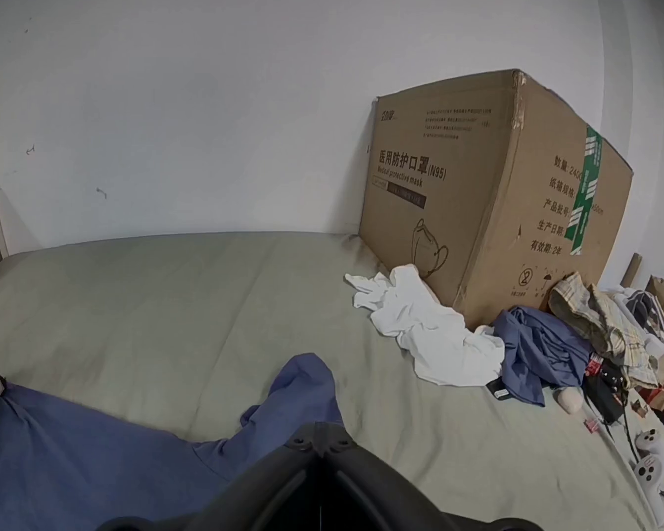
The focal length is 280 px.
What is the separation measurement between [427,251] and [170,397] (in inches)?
21.52

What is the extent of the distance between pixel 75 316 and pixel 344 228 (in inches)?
34.20

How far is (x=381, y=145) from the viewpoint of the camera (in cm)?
83.5

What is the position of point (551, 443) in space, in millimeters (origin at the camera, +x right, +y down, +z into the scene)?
(332, 242, 272)

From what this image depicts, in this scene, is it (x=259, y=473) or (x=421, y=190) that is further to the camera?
(x=421, y=190)

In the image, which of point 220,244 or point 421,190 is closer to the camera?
point 421,190

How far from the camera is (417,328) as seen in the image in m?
0.448

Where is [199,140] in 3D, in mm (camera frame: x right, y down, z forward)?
(-413, -415, 789)

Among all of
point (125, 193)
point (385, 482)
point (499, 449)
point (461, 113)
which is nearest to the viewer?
point (385, 482)

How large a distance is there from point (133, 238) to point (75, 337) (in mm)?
546

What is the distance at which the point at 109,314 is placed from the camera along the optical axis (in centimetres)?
41.9

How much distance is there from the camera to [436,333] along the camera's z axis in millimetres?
428

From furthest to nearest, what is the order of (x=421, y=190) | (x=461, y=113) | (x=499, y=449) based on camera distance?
(x=421, y=190), (x=461, y=113), (x=499, y=449)

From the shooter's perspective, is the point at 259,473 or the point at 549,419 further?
the point at 549,419

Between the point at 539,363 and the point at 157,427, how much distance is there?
23.17 inches

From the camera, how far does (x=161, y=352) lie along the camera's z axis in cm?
35.9

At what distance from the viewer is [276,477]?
0.204ft

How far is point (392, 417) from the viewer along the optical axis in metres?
0.313

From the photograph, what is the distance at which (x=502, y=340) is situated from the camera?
1.318ft

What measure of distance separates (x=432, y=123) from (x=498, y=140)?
21.7 centimetres

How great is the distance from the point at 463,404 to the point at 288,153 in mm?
846

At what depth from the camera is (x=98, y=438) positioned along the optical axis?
0.198m

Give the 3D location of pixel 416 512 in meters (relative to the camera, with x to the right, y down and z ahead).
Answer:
(0.021, 0.056, 0.046)
